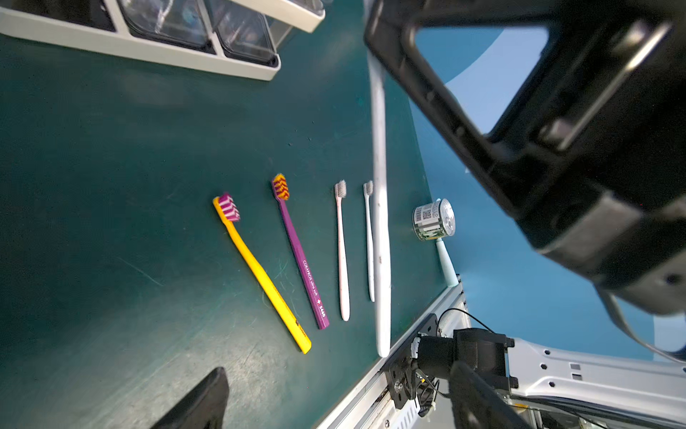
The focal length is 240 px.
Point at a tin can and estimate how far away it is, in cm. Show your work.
Position in the image: (434, 216)
Endpoints: (414, 223), (454, 215)
Apparent size = √((454 - 414)² + (223 - 215)²) = 41 px
Physical size ≈ 8.7 cm
Distance from the camera = focal length × physical size / apparent size = 240 × 8.7 / 41 = 50.9 cm
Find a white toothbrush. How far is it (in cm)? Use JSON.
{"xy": [339, 188], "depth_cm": 34.4}
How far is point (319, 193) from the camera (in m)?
0.324
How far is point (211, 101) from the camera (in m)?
0.238
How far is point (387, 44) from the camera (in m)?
0.077
